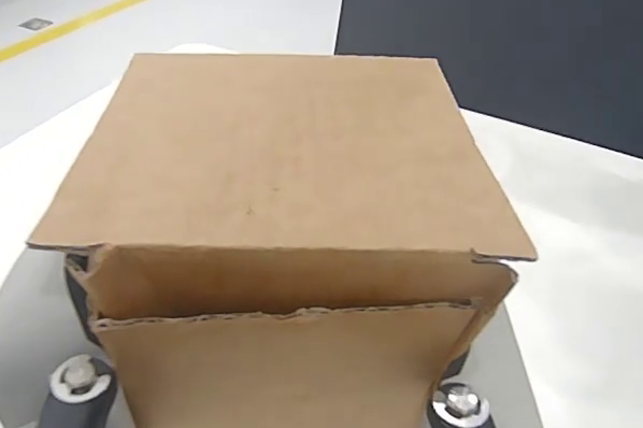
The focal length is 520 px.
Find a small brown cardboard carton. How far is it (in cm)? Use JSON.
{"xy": [285, 241], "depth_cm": 8.5}
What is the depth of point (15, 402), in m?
0.089
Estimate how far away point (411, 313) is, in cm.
9.1
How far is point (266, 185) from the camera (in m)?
0.097
